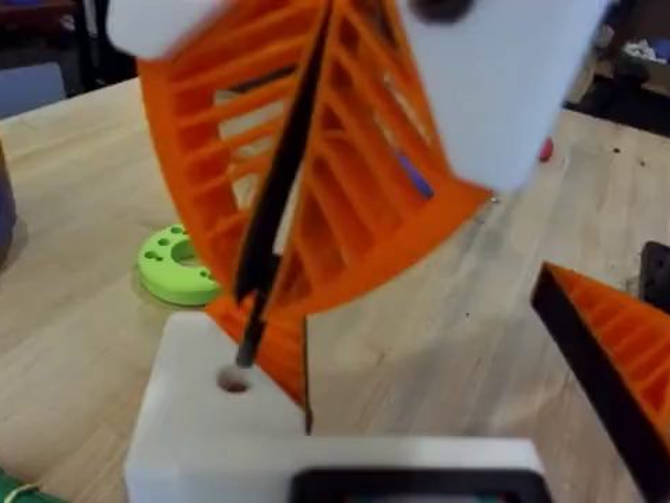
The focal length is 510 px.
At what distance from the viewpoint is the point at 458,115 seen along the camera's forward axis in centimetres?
10.4

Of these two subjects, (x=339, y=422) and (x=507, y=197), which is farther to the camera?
(x=507, y=197)

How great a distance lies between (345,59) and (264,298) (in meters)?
0.07

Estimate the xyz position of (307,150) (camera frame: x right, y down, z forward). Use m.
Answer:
(-0.007, -0.025, 0.123)

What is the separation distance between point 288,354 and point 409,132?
0.08 m

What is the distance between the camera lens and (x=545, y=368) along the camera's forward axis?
15.66 inches

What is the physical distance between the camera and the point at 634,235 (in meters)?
0.58

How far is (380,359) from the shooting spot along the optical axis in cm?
37.7

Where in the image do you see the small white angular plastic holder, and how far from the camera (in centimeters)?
[196,421], 11.0 centimeters

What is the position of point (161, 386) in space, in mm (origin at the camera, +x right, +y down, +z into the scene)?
(-37, 28, 105)

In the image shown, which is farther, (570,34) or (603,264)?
(603,264)

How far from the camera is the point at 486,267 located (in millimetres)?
493

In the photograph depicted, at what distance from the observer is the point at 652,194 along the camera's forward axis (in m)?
0.67

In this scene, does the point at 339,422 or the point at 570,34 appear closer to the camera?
the point at 570,34

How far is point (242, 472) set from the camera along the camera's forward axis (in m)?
0.10

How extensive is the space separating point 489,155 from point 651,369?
0.11 metres

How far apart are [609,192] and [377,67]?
638 mm

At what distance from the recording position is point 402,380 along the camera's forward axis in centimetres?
36.5
